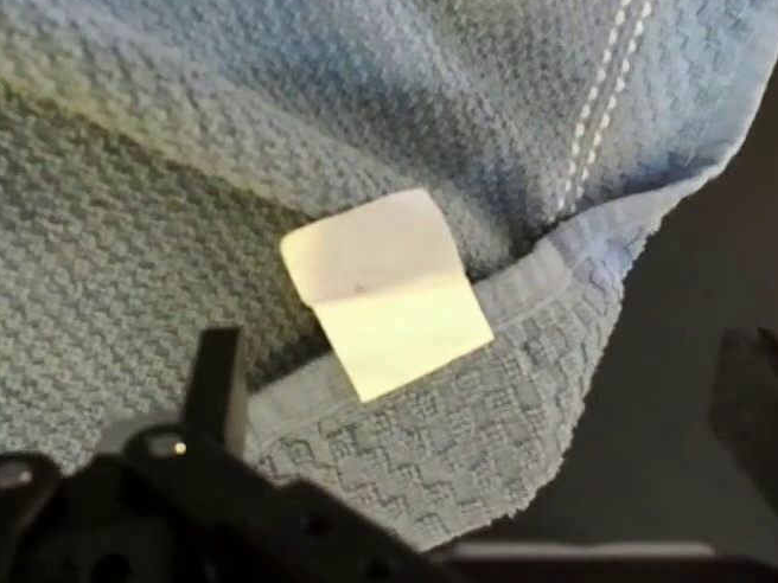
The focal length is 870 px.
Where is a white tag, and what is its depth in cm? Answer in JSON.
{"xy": [374, 263], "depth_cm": 20.3}
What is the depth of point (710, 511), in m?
0.414
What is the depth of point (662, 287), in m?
0.323
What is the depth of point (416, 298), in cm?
20.8
